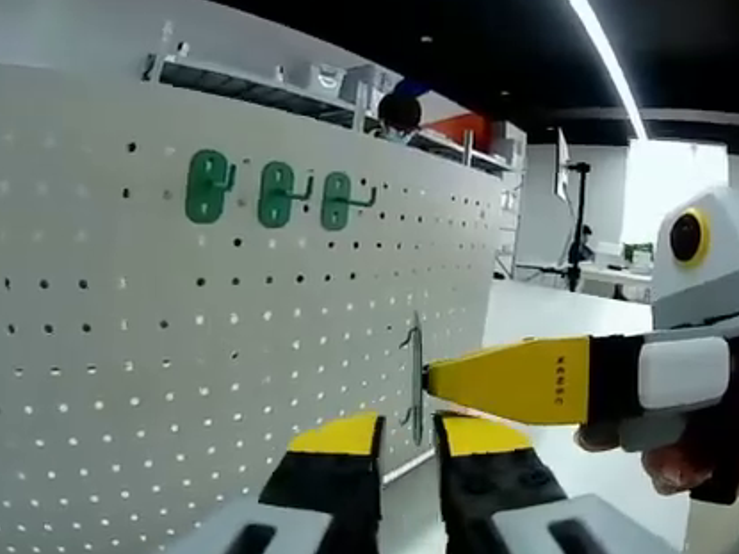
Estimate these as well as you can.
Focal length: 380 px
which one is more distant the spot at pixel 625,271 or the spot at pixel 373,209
spot at pixel 625,271
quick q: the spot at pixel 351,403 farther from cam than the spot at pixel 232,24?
No.
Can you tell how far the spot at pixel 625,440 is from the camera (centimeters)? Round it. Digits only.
10
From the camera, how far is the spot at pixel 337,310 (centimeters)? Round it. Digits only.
31
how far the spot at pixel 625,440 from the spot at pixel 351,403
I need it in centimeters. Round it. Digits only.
27
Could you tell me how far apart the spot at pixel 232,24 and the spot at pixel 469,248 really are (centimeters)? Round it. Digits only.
289
